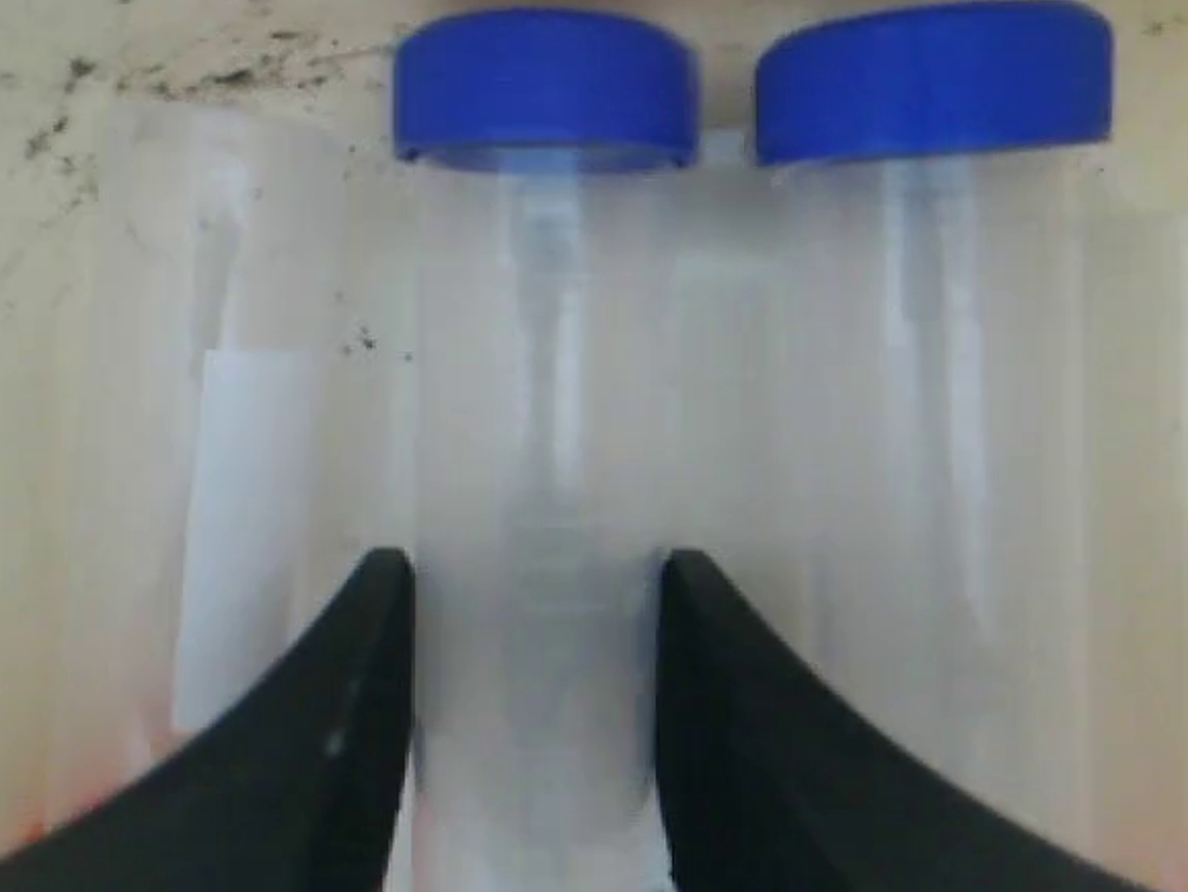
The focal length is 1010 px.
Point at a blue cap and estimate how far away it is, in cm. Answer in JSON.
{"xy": [971, 75], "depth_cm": 8.8}
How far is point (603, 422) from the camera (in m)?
0.11
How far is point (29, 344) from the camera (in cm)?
12.6
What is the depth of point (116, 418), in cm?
13.2
